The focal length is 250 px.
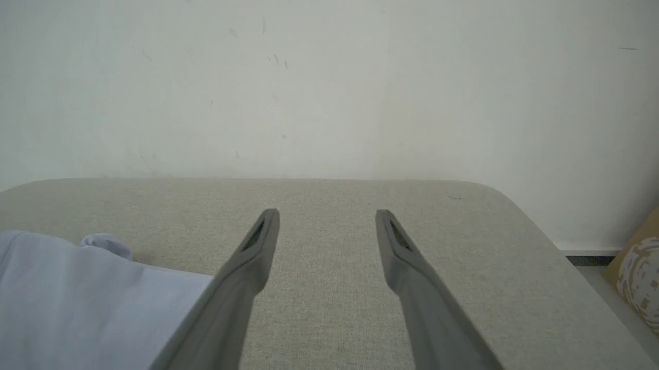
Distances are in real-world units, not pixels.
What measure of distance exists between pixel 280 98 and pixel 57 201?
460mm

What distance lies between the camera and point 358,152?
24.02 inches

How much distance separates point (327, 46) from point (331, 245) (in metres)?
0.386

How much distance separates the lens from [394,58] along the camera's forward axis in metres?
0.492

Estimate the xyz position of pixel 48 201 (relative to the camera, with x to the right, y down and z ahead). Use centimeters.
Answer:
(-51.3, 3.1, 44.2)

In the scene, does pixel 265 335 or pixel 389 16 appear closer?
pixel 265 335

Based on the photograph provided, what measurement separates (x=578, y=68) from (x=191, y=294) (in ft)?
2.459

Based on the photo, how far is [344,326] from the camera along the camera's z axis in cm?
23.4

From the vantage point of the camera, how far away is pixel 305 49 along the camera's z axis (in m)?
0.497

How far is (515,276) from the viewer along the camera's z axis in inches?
10.94

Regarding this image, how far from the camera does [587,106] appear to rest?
50.7cm

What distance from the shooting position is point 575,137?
54.6cm

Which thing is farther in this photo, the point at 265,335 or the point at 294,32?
the point at 294,32

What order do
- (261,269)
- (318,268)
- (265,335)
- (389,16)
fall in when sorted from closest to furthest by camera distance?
(261,269) < (265,335) < (318,268) < (389,16)

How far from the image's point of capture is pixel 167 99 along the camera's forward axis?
1.893 ft

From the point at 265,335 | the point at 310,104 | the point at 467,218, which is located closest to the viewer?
the point at 265,335

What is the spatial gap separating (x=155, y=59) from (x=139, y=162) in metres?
0.300

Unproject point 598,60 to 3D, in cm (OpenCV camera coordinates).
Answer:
(52.4, -24.0, 45.9)

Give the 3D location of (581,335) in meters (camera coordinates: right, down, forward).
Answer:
(0.235, 0.141, 0.221)

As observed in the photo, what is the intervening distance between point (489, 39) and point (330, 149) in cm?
38.0

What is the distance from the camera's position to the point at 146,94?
22.62 inches

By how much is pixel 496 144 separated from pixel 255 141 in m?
0.560

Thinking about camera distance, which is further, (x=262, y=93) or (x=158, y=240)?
(x=262, y=93)
